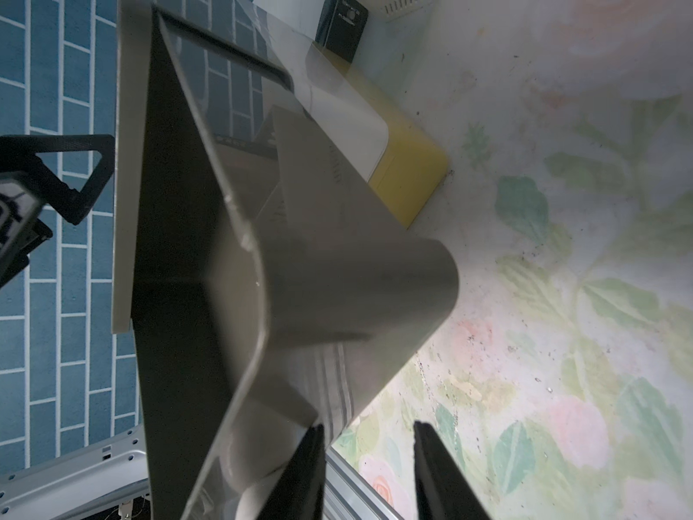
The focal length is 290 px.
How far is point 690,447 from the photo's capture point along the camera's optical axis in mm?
135

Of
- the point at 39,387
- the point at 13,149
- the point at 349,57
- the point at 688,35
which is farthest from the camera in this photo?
the point at 39,387

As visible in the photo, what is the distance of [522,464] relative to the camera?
0.636ft

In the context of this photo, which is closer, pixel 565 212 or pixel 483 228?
pixel 565 212

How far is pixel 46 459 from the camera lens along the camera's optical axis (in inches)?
23.13

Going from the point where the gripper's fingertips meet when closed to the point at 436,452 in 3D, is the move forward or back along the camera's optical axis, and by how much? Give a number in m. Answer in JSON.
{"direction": "back", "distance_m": 0.017}

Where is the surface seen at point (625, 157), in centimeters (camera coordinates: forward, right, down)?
(16.0, 15.9, -5.5)

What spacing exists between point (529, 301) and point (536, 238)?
40 mm

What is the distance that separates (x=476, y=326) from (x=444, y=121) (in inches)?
6.48

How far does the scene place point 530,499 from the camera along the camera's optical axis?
0.19 m

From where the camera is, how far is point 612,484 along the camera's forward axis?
0.516ft

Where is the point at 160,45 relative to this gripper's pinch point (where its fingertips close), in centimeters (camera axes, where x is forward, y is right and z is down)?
(3.5, -8.2, -13.6)

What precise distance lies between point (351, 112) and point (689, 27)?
0.18 m

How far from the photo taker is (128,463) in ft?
1.25

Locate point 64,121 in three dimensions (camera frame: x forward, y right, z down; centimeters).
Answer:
(57.3, -51.6, -23.6)

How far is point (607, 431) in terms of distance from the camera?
0.16 meters

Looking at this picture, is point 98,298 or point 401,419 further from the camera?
point 98,298

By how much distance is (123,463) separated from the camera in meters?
0.38

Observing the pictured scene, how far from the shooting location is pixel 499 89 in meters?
0.22

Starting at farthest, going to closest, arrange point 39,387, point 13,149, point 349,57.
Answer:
point 39,387, point 349,57, point 13,149

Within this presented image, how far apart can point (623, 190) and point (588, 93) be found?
2.40 inches

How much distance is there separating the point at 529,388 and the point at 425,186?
0.16 m

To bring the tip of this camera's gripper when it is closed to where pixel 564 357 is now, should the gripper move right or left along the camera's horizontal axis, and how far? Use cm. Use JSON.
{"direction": "right", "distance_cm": 13.4}

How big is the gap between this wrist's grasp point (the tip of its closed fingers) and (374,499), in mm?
283

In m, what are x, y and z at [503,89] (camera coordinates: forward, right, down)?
(0.215, 0.117, -0.118)

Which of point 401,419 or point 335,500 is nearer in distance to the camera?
point 401,419

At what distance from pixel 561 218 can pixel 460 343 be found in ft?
0.37
